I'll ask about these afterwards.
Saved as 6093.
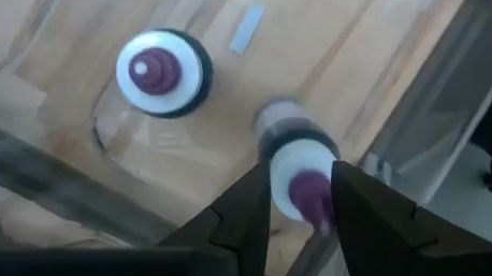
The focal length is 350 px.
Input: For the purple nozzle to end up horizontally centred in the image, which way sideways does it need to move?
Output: right
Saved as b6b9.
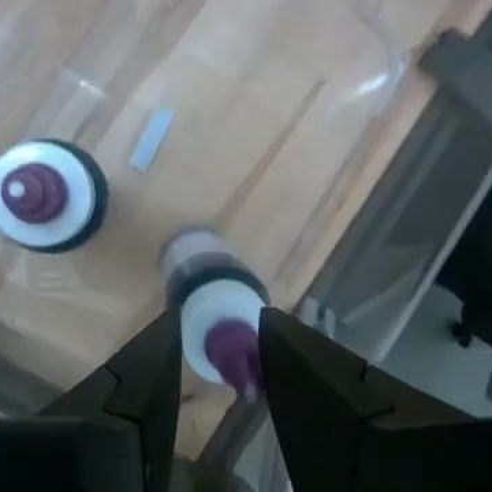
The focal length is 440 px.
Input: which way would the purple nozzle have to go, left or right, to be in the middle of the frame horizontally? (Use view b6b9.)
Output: right
